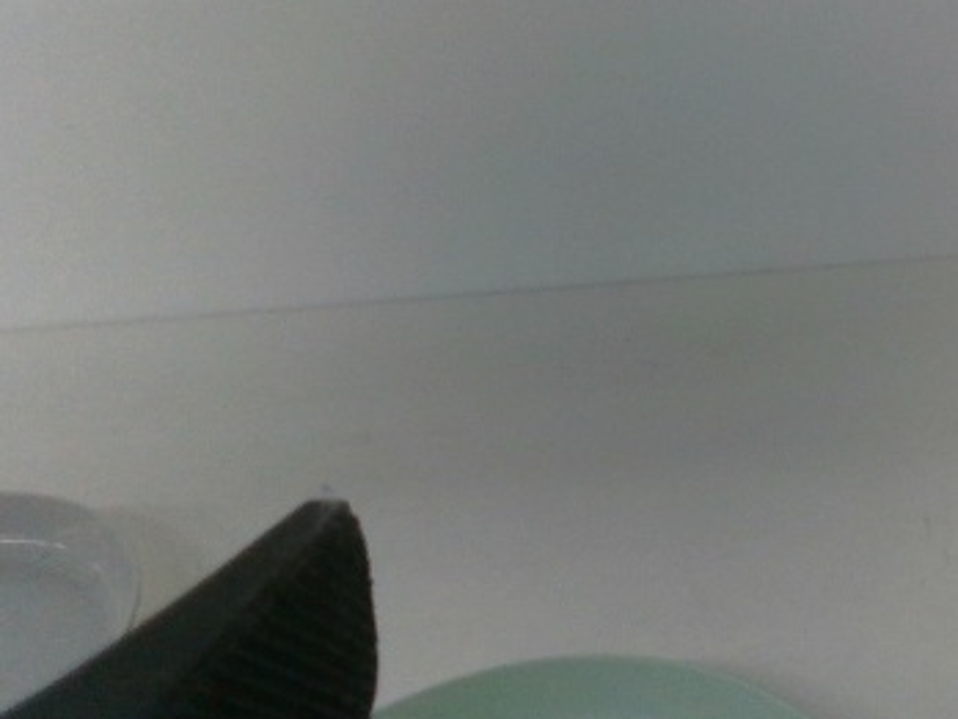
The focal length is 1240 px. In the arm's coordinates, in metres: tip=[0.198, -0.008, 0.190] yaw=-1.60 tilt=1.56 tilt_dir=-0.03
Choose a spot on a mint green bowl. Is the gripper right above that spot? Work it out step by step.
Mint green bowl: at (576, 706)
Where the gripper would land: below the image
Gap right in the image ≈ -0.055 m
Gap up in the image ≈ 0.190 m
Image right, in the arm's axes = (cos(yaw), sin(yaw)) = (cos(-1.60), sin(-1.60)) = (-0.029, -1.000)
Image up, in the arm's axes = (-sin(yaw), cos(yaw)) = (1.000, -0.029)
Move = gap right · image right + gap up · image up = -0.055 · (-0.029, -1.000) + 0.190 · (1.000, -0.029) = (0.192, 0.049) m
New position = tip + move = (0.198, -0.008) + (0.192, 0.049) = (0.390, 0.041) m
Distance to move = √(0.192² + 0.049²) = 0.198 m
Lined up (within 0.02 m)? 0.198 ≥ 0.02, so no
